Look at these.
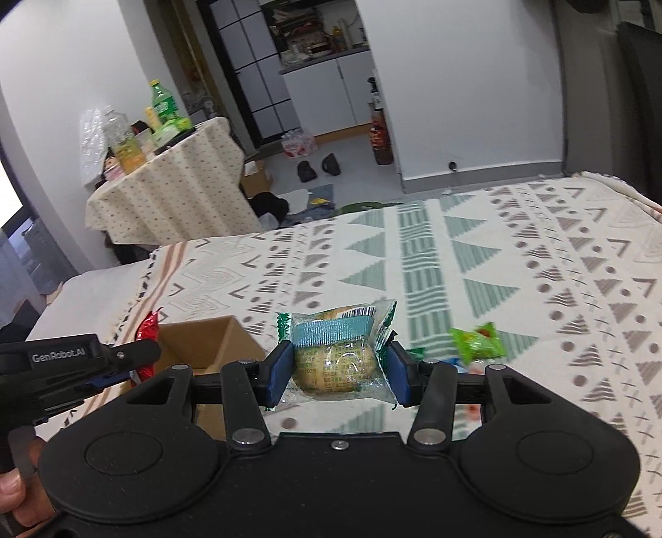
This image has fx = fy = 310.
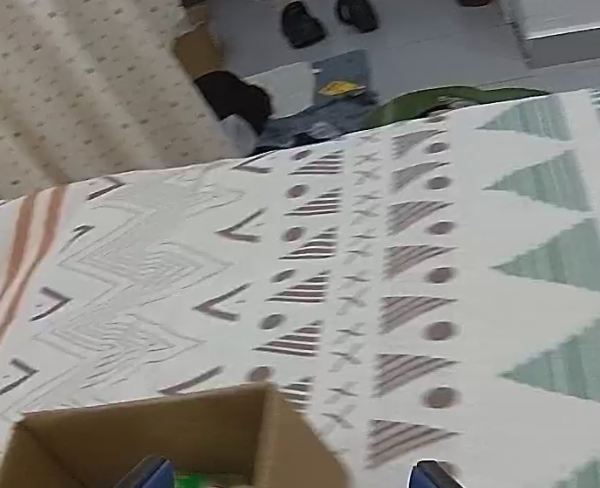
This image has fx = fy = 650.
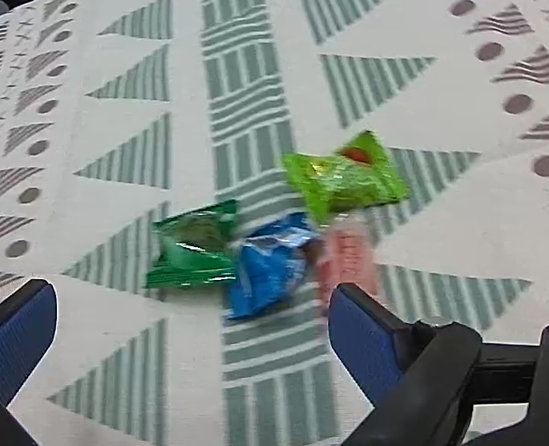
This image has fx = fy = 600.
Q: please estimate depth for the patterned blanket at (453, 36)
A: 372 mm
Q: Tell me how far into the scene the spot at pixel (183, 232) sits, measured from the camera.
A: 313 mm
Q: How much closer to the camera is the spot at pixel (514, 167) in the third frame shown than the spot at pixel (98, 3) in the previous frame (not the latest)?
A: 473 mm
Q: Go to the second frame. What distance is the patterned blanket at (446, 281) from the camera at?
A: 406 mm
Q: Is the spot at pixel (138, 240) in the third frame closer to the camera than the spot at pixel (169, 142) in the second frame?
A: Yes
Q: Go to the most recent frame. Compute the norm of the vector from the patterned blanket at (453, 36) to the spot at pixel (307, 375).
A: 238 mm
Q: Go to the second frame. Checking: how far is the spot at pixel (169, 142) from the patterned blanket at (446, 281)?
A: 576 mm
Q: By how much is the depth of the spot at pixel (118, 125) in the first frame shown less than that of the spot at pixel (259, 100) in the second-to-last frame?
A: 1007 mm
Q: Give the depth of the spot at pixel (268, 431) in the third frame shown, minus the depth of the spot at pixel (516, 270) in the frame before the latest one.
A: -127 mm
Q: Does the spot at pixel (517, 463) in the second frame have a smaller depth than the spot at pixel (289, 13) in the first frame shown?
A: Yes
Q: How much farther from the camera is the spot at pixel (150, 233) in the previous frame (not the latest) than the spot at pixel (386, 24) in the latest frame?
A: 196 mm
